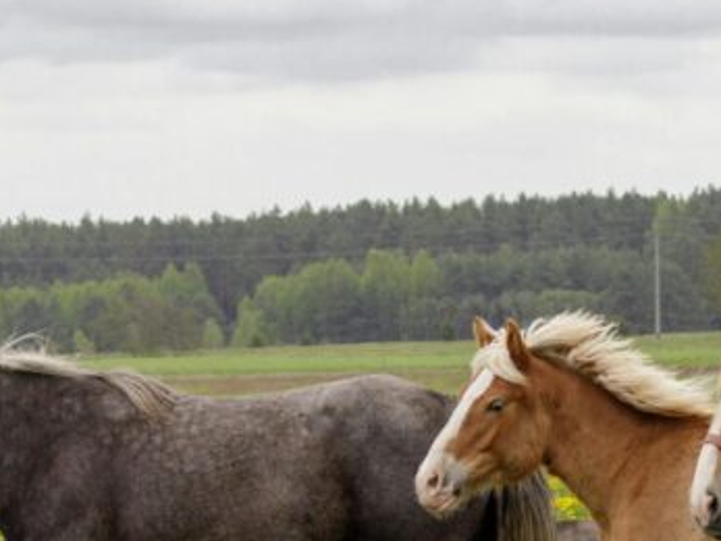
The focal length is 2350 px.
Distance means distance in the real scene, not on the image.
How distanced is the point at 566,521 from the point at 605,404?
321 centimetres

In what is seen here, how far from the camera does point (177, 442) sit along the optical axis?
10.5 m

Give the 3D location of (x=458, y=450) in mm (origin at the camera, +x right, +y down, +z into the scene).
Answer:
(392, 722, 9452)

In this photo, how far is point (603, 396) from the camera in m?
9.95

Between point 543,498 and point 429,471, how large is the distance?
129cm

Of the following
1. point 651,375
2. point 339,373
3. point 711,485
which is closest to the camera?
point 711,485

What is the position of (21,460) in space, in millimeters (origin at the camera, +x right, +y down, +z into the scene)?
(-1475, 833, 10507)

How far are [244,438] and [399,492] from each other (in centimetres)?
74

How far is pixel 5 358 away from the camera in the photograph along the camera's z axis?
10706 millimetres

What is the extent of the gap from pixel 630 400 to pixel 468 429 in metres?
0.81

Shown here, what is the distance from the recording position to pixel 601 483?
9838 millimetres

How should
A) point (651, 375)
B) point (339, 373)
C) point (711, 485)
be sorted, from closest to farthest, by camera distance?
point (711, 485), point (651, 375), point (339, 373)

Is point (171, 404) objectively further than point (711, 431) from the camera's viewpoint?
Yes

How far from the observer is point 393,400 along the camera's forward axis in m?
10.5

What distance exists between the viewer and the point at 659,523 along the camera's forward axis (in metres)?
9.57

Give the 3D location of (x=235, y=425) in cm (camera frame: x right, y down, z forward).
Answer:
(-55, 69, 1056)

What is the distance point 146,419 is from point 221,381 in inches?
2152

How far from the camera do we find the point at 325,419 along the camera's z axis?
34.4 ft

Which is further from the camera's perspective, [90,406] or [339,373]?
[339,373]

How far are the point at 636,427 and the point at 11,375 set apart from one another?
112 inches

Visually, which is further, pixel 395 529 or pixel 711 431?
pixel 395 529

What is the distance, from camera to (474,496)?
994cm

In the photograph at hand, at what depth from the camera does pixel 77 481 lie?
10.4m
